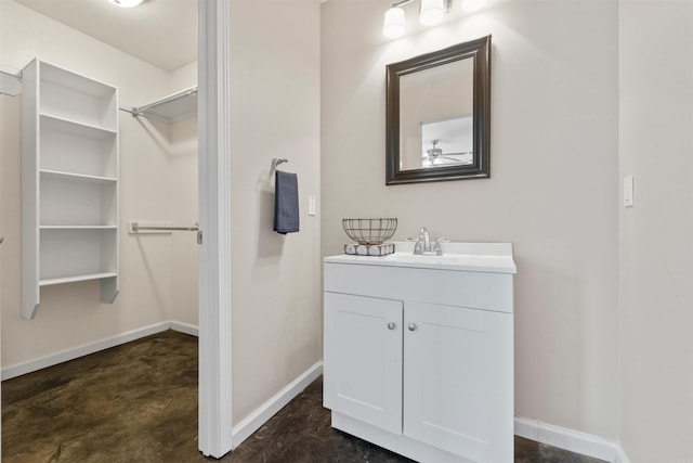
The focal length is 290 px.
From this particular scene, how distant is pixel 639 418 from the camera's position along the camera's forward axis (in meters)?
1.02

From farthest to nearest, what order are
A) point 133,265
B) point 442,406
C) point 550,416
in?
point 133,265, point 550,416, point 442,406

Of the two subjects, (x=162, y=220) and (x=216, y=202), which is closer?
(x=216, y=202)

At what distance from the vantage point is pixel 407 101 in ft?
5.47

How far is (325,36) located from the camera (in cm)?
193

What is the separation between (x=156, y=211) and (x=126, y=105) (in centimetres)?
92

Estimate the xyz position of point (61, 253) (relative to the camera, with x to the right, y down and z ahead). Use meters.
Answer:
(-2.08, 0.16, 2.14)

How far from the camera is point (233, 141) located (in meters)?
1.34

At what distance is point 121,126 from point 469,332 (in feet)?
9.82

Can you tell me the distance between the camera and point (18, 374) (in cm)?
194

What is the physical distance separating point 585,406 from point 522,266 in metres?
0.65

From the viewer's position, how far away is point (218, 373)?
1257 millimetres

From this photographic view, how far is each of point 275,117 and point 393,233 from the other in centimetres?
92

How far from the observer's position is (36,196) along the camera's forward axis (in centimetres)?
183

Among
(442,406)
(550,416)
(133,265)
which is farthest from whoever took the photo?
(133,265)

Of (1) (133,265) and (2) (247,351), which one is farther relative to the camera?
(1) (133,265)

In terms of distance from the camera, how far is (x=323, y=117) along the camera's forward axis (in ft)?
6.34

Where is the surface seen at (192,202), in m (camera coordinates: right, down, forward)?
(-1.42, -0.27, 2.69)

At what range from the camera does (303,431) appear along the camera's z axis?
143 cm

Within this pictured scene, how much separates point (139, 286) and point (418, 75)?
2.80 m

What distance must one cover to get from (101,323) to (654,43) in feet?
11.6

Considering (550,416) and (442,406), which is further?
(550,416)

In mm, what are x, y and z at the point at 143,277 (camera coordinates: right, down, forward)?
(-1821, 408, 2631)
